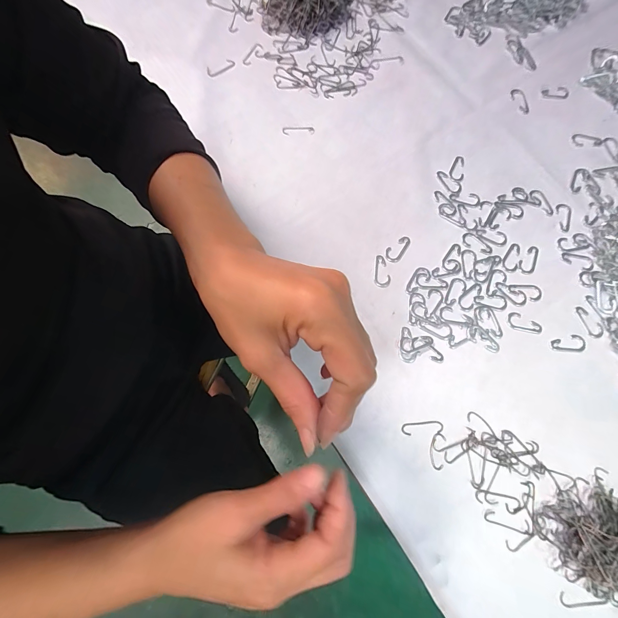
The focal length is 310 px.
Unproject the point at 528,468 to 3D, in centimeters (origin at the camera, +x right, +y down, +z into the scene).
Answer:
(21.0, 15.3, 30.0)

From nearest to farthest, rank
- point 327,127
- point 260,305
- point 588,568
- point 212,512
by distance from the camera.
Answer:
point 260,305
point 212,512
point 588,568
point 327,127

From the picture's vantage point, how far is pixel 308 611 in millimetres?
863

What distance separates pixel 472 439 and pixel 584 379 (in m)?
0.136

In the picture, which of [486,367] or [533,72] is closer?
[486,367]

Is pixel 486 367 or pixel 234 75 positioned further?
pixel 234 75

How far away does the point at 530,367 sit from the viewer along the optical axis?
327 mm

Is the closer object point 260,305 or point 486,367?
point 260,305

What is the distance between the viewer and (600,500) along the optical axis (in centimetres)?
28.9

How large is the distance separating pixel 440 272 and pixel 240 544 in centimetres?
31.1

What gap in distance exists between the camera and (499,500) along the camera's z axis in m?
0.294

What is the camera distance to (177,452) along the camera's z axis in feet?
1.192

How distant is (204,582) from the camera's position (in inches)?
6.54

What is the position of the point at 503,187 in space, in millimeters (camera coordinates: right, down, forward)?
(236, -147, 378)

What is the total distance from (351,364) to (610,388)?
348 mm

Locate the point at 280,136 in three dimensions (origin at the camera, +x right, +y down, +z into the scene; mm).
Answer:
(-37, -222, 402)

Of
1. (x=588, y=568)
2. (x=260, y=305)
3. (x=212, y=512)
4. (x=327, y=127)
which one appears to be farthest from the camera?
(x=327, y=127)

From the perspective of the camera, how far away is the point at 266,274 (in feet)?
0.516

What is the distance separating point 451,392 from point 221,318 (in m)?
0.261

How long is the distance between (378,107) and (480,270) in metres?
0.253

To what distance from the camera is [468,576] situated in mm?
278

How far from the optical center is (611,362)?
32.6 centimetres

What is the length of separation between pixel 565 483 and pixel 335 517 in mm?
256
